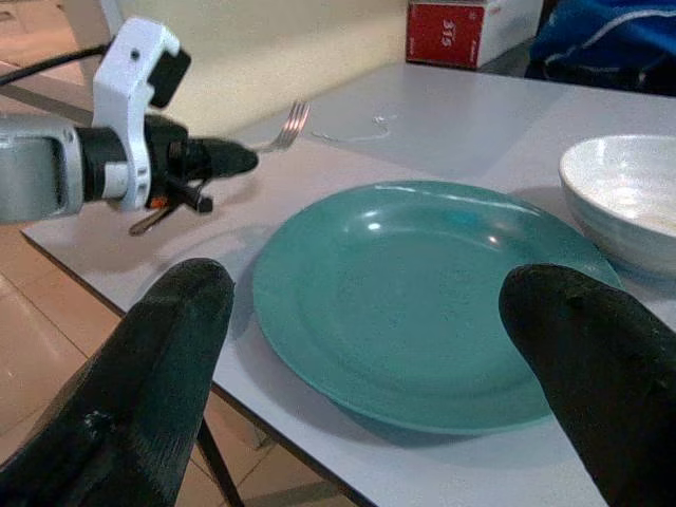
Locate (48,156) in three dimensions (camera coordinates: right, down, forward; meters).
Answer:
(-0.148, -0.048, 0.218)

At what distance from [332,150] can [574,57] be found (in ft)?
1.67

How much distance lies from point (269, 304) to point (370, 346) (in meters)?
0.07

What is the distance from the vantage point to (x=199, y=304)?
8.0cm

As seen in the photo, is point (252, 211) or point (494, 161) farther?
point (494, 161)

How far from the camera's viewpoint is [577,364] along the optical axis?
0.07 metres

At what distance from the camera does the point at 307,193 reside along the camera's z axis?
408mm

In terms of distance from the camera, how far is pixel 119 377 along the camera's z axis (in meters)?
0.06

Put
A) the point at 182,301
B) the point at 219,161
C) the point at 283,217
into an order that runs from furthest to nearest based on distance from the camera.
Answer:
the point at 283,217, the point at 219,161, the point at 182,301

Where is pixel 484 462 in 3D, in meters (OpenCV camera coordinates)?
(0.069, 0.101, 0.203)

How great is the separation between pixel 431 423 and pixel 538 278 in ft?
0.45

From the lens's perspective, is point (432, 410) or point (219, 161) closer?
point (432, 410)

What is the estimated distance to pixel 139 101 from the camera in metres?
0.24

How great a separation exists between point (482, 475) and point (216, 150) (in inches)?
9.80

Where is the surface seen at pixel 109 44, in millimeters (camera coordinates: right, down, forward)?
(-131, -118, 245)

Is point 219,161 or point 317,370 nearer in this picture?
point 317,370

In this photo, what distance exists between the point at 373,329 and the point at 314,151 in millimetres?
282

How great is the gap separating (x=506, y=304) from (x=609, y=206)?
0.990 feet

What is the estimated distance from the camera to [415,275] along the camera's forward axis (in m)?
0.30

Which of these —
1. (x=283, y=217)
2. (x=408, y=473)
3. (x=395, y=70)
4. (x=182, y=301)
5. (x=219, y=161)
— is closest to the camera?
(x=182, y=301)

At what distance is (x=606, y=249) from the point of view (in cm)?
28.8

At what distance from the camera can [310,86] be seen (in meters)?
0.66

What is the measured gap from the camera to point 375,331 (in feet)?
0.87
